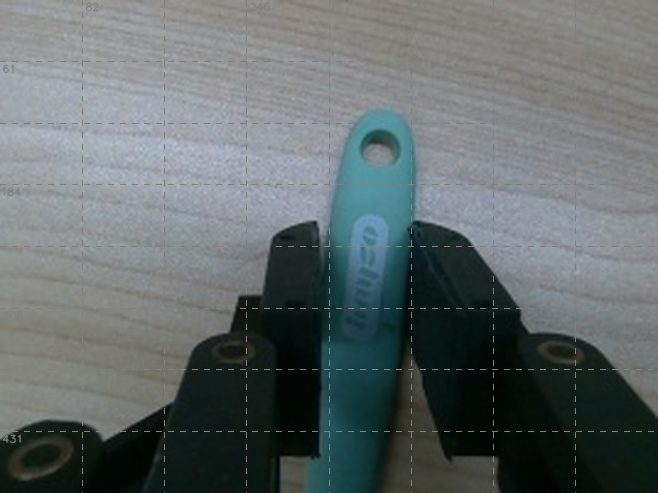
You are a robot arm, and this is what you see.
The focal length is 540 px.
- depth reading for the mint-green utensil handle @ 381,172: 0.092 m
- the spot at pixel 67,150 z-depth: 0.117 m
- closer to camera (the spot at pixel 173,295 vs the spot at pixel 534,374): the spot at pixel 534,374
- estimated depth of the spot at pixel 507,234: 0.113 m
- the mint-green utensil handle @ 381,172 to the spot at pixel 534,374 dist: 0.042 m
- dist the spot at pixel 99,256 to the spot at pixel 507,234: 0.088 m
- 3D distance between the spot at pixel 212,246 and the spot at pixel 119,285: 0.022 m
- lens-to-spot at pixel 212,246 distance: 0.115 m
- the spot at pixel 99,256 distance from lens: 0.115 m
